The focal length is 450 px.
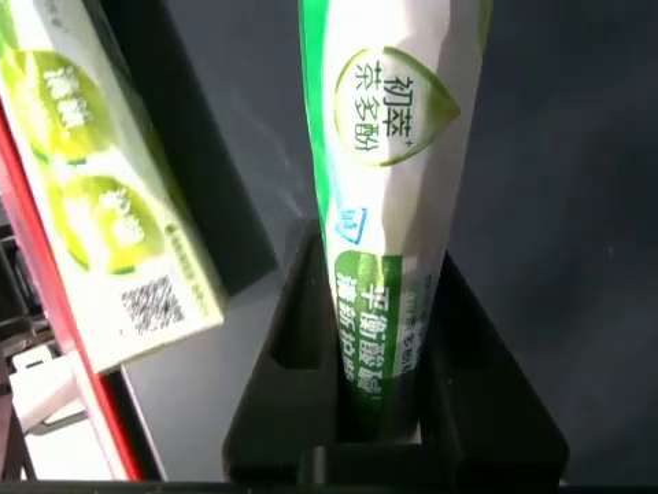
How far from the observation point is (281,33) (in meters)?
0.183

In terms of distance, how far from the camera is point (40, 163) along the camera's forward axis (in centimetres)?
12.5

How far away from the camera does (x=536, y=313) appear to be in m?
0.202

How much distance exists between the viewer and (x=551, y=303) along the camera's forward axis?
0.203 m

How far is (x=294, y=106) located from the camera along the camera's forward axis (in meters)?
0.185

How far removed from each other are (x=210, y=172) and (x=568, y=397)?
0.622 feet

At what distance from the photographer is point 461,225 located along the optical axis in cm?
19.7

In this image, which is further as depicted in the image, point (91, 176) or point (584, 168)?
point (584, 168)

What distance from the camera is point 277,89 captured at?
18.4 cm

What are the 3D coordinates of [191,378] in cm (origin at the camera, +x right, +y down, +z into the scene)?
(-5.7, 5.4, 18.6)

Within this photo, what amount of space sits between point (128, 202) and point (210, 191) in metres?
0.055

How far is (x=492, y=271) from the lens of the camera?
0.199 m

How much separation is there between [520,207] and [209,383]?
15.5 cm

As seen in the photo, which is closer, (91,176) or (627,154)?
(91,176)

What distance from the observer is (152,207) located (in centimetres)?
13.2

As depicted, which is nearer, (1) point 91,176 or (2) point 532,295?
(1) point 91,176

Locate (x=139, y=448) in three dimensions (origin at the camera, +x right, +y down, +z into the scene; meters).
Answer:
(-0.079, 0.083, 0.186)

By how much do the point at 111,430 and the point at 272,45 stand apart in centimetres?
17.0

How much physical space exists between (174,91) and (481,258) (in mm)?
147

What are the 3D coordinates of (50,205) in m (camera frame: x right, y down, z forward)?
(-0.078, -0.012, 0.126)

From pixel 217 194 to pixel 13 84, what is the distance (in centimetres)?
7.6
